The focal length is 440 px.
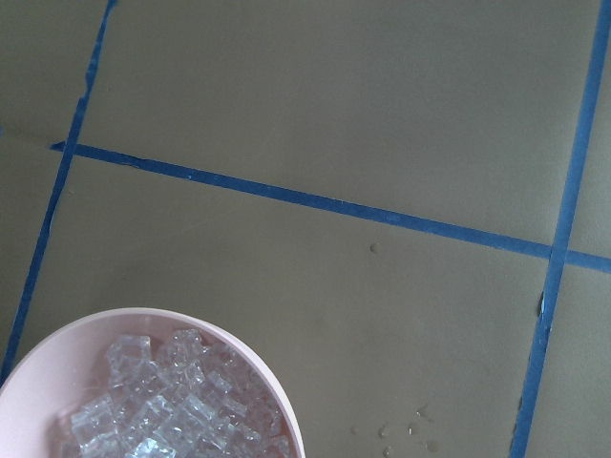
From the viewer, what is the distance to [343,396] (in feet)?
1.091

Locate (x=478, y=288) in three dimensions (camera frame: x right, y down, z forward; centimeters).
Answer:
(12.8, 4.5, 32.8)

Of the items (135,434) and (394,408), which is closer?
(135,434)

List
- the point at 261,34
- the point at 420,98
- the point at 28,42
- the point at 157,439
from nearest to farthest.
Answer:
the point at 157,439 → the point at 420,98 → the point at 261,34 → the point at 28,42

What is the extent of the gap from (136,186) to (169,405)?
7.04 inches

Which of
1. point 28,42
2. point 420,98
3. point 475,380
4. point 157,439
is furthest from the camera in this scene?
point 28,42

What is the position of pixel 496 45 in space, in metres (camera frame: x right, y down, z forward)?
(0.148, -0.142, 0.344)

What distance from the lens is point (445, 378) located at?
32.5 centimetres

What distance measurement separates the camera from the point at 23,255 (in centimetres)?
37.9

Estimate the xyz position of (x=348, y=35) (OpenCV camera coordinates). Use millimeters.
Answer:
(34, -156, 360)

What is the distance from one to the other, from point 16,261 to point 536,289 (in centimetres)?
42.2

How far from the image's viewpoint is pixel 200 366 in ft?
1.015

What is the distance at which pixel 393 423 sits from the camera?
0.326 metres

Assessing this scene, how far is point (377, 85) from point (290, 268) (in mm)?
162

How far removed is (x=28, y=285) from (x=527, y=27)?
1.506ft

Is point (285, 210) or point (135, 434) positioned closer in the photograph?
point (135, 434)

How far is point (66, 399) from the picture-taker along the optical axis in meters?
0.312

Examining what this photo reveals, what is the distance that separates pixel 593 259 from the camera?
0.320 metres

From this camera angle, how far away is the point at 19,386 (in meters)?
0.274

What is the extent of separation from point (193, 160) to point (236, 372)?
17.4 cm

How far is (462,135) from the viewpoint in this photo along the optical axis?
0.340 metres

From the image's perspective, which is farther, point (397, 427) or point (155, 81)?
point (155, 81)
